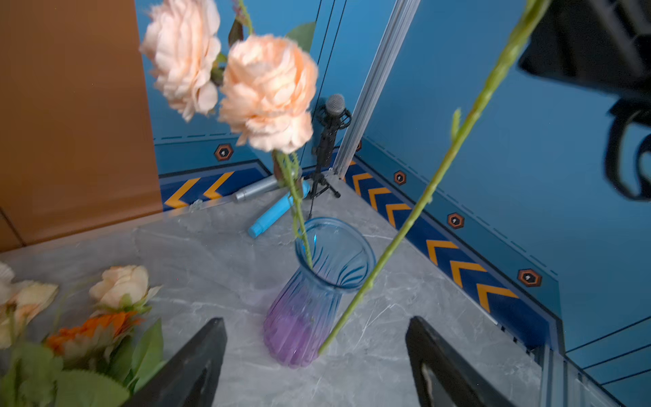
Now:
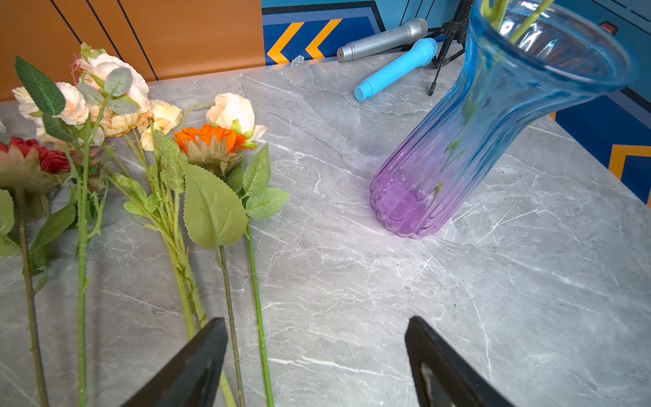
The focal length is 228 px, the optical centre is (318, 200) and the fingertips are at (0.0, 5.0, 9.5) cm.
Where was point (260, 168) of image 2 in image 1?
[151, 344]
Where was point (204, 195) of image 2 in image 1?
[82, 400]
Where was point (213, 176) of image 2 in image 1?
[95, 375]
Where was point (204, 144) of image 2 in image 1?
[86, 339]
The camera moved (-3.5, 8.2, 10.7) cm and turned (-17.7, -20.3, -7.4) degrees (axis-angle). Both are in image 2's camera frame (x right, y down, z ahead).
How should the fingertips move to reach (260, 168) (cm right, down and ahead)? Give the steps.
In image 1: (151, 344)
Lens distortion: small, but non-square pixels can throw off triangulation
Depth ≈ 27.6 cm
Right of the camera ≈ -7.1 cm
Down from the camera ≈ -3.6 cm
From the fingertips = (right, down, depth) − fingertips = (-7.1, -3.6, 27.6) − (0.0, 5.0, 9.5) = (-7.1, -8.6, 18.1) cm
Between the fingers? no
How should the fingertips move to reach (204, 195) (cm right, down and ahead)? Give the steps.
In image 1: (82, 400)
Lens distortion: small, but non-square pixels can throw off triangulation
Depth ≈ 25.1 cm
Right of the camera ≈ -12.5 cm
Down from the camera ≈ -0.4 cm
From the fingertips = (right, down, depth) − fingertips = (-12.5, -0.4, 25.1) − (0.0, 5.0, 9.5) = (-12.5, -5.4, 15.6) cm
Between the fingers? no
